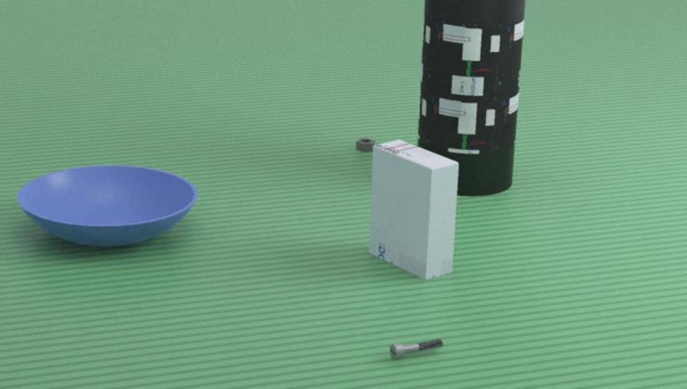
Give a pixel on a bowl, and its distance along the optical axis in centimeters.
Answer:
(107, 203), 135.5 centimeters

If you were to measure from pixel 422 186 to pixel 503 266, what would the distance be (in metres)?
0.105

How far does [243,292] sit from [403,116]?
0.485 metres

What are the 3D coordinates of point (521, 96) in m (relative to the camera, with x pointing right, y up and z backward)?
(0.192, 0.106, -1.729)

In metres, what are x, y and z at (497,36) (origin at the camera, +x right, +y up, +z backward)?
(0.132, 0.136, -1.377)

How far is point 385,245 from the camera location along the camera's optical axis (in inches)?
49.97

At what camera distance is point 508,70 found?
1396 mm

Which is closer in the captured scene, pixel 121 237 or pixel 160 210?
pixel 121 237

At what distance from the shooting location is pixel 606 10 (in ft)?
6.961

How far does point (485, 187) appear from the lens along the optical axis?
142.3 cm

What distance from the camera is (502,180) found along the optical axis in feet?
4.700

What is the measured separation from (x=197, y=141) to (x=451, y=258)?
1.261 feet

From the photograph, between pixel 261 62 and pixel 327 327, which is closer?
pixel 327 327

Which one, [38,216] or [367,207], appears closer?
[38,216]

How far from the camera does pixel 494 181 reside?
1426 mm

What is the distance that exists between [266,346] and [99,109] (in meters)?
0.584

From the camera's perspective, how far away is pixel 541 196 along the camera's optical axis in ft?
4.688

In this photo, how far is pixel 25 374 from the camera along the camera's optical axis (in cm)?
106.7

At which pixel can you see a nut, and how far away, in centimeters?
(365, 144), 152.9 centimeters
